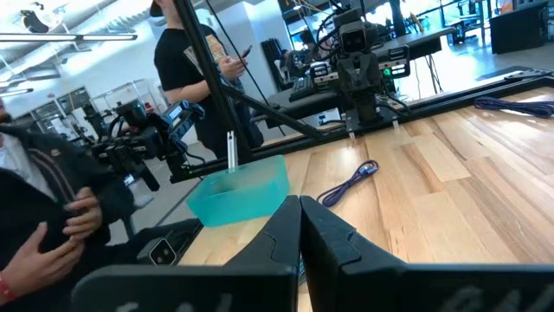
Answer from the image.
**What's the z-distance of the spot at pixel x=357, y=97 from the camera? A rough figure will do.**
About 27 inches

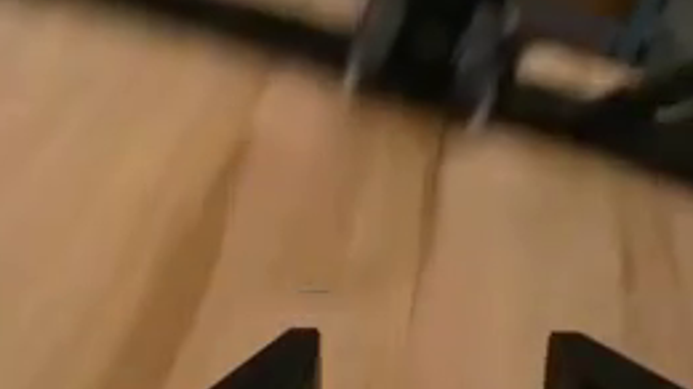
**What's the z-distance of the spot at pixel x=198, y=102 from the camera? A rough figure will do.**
About 25 inches

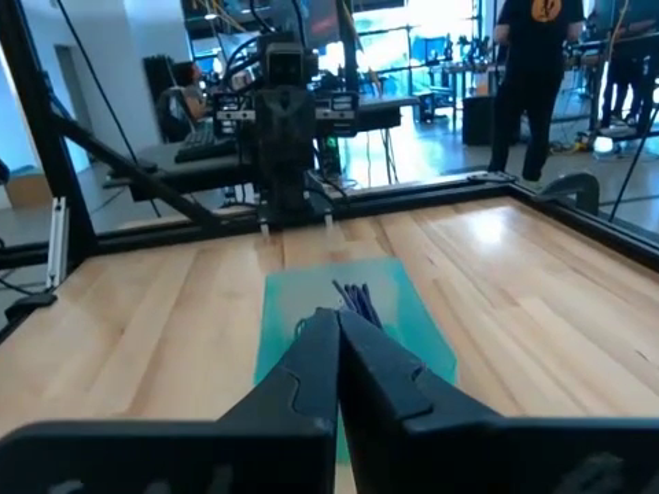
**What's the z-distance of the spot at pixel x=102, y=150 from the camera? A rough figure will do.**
About 26 inches

